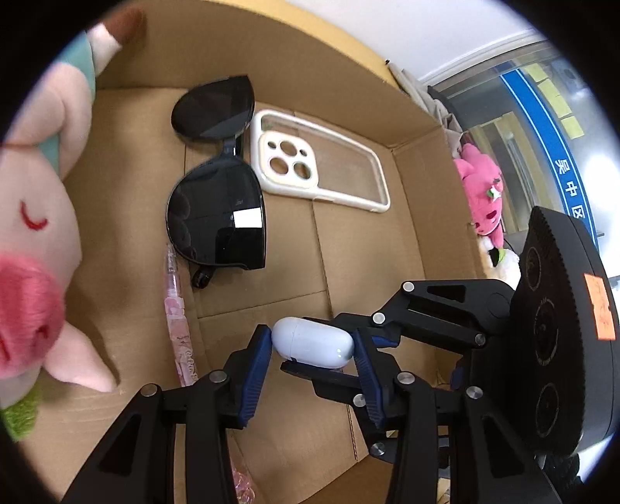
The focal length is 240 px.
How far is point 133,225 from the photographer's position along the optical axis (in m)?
0.097

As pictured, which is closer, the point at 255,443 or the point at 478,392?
the point at 478,392

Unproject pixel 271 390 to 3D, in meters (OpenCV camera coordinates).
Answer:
(-0.025, 0.076, 0.132)

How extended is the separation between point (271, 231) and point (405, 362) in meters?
0.188

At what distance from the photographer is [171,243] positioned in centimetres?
10.9

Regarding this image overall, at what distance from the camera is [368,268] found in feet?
0.677

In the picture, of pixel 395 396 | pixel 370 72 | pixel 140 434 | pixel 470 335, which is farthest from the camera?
pixel 370 72

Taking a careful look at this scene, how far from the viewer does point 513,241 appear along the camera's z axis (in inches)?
22.95

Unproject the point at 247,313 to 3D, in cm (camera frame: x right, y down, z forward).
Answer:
(-3.7, 2.7, 13.3)

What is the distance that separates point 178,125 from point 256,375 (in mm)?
140

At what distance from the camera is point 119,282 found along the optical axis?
89mm

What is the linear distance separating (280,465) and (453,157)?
0.342m

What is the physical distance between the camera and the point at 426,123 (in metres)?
0.221

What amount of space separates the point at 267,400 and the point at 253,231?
3.97 inches

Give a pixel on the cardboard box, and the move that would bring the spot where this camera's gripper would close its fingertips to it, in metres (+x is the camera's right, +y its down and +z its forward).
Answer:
(406, 240), offset (0.110, -0.066, 0.129)

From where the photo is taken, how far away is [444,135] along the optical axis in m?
0.226

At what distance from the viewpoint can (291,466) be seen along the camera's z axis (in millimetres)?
126

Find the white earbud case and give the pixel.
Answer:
(313,343)

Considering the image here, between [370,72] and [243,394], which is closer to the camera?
[243,394]
